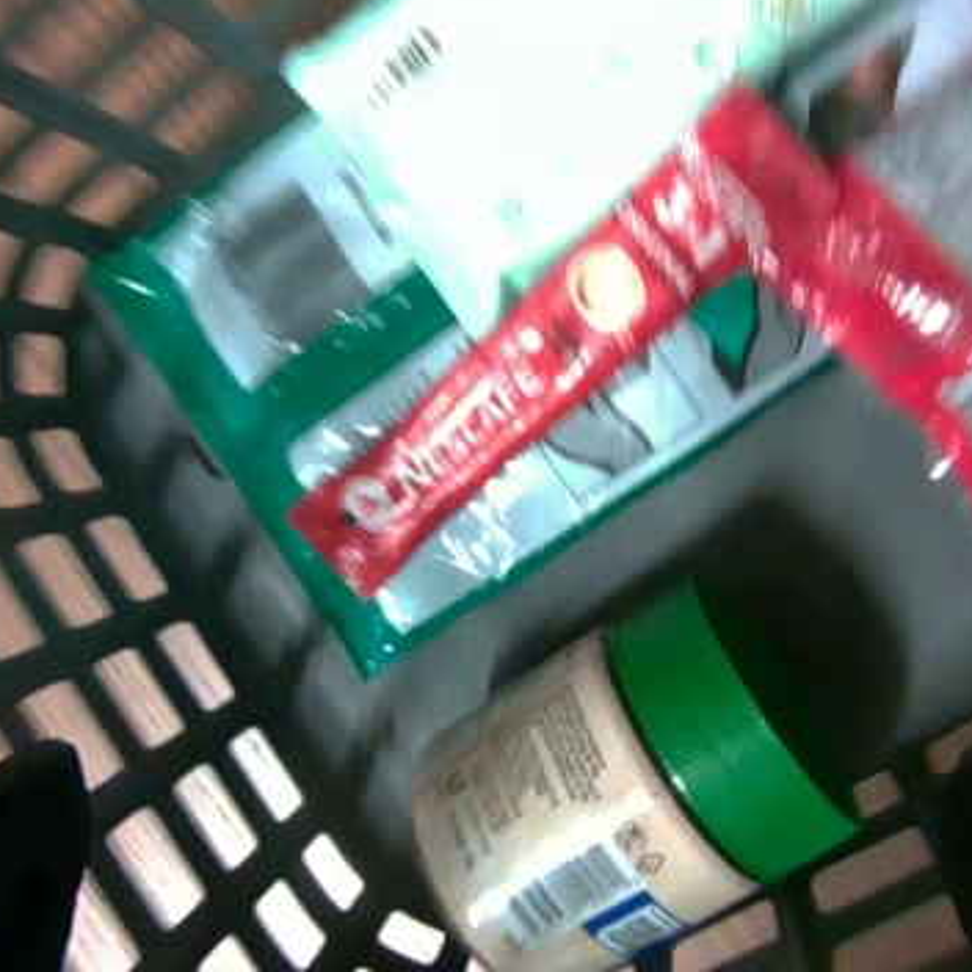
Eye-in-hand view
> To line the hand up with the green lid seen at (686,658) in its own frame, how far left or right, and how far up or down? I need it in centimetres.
Shift 3.8 centimetres right and 4.2 centimetres down.
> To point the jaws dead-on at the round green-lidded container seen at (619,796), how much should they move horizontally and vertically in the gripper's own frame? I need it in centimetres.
Adjust 2.4 centimetres right and 6.6 centimetres down.
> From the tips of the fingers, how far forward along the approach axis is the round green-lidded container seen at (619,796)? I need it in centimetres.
Around 6.3 centimetres to go.
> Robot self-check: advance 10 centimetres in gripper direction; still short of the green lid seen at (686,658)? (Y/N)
N.
